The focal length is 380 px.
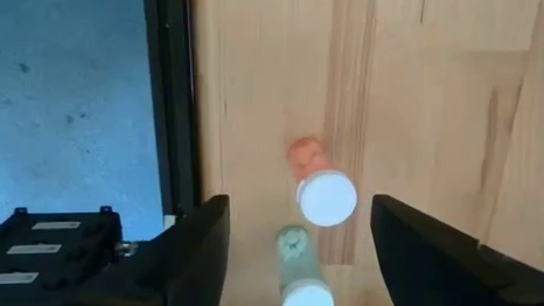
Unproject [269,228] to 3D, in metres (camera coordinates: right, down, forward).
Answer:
(-0.002, 0.049, 0.247)

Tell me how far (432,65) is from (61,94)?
1029mm

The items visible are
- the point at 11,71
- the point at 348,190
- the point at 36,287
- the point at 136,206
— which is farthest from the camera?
the point at 136,206

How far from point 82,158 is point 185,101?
987 millimetres

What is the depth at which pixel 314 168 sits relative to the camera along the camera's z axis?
8.45 inches

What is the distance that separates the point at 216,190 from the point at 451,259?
7.02 inches

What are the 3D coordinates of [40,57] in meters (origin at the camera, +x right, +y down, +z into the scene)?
(-0.599, -0.246, 0.966)

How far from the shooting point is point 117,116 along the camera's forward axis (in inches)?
40.71

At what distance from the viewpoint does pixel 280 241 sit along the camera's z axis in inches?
9.57

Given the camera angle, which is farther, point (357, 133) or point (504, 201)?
point (504, 201)

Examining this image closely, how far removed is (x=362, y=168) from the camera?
23.6 centimetres

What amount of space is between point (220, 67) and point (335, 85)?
0.067m

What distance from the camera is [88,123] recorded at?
3.395 feet

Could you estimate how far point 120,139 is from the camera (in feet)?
3.468

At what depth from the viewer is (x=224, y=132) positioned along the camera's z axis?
0.224m

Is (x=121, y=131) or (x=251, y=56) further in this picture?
(x=121, y=131)

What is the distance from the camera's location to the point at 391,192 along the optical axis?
24.2 centimetres

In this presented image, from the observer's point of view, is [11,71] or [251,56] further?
[11,71]

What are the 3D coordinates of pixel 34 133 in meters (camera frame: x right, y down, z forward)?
(-0.655, -0.053, 1.035)

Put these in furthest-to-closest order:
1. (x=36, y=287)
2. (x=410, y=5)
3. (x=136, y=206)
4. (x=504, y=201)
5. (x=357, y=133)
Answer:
1. (x=136, y=206)
2. (x=36, y=287)
3. (x=504, y=201)
4. (x=357, y=133)
5. (x=410, y=5)

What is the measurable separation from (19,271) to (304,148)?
28.6 cm

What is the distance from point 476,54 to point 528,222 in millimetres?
125

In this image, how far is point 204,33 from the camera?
204 mm
